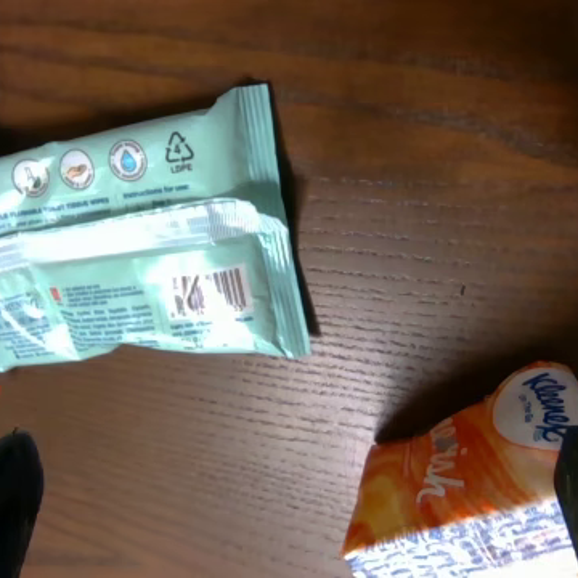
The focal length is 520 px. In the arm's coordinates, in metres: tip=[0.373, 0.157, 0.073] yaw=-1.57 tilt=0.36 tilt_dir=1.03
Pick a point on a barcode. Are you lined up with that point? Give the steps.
Barcode: at (209, 291)
Going straight down, the gripper lands at: (368, 333)
Error right in the image ≈ -0.049 m
Error up in the image ≈ 0.015 m
Image right, in the arm's axes = (cos(yaw), sin(yaw)) = (cos(-1.57), sin(-1.57)) = (0.001, -1.000)
Image up, in the arm's axes = (-sin(yaw), cos(yaw)) = (1.000, 0.001)
Move = error right · image right + error up · image up = -0.049 · (0.001, -1.000) + 0.015 · (1.000, 0.001) = (0.015, 0.049) m
New position = tip + move = (0.373, 0.157) + (0.015, 0.049) = (0.388, 0.206) m
Length of the move = √(0.015² + 0.049²) = 0.051 m
Lined up (within 0.02 m)? 0.051 ≥ 0.02, so no
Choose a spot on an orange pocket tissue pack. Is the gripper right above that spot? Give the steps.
Orange pocket tissue pack: at (456, 516)
Going straight down, the gripper lands at: (368, 333)
Error right in the image ≈ 0.031 m
Error up in the image ≈ -0.026 m
Image right, in the arm's axes = (cos(yaw), sin(yaw)) = (cos(-1.57), sin(-1.57)) = (0.001, -1.000)
Image up, in the arm's axes = (-sin(yaw), cos(yaw)) = (1.000, 0.001)
Move = error right · image right + error up · image up = 0.031 · (0.001, -1.000) + (-0.026) · (1.000, 0.001) = (-0.026, -0.031) m
New position = tip + move = (0.373, 0.157) + (-0.026, -0.031) = (0.347, 0.126) m
Length of the move = √((-0.026)² + (-0.031)²) = 0.040 m
Lined up (within 0.02 m)? 0.040 ≥ 0.02, so no
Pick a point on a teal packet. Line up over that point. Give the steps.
Teal packet: at (170, 278)
Going straight down, the gripper lands at: (368, 333)
Error right in the image ≈ -0.062 m
Error up in the image ≈ 0.018 m
Image right, in the arm's axes = (cos(yaw), sin(yaw)) = (cos(-1.57), sin(-1.57)) = (0.001, -1.000)
Image up, in the arm's axes = (-sin(yaw), cos(yaw)) = (1.000, 0.001)
Move = error right · image right + error up · image up = -0.062 · (0.001, -1.000) + 0.018 · (1.000, 0.001) = (0.018, 0.062) m
New position = tip + move = (0.373, 0.157) + (0.018, 0.062) = (0.391, 0.219) m
Length of the move = √(0.018² + 0.062²) = 0.065 m
Already lined up (within 0.02 m)? 0.065 ≥ 0.02, so no
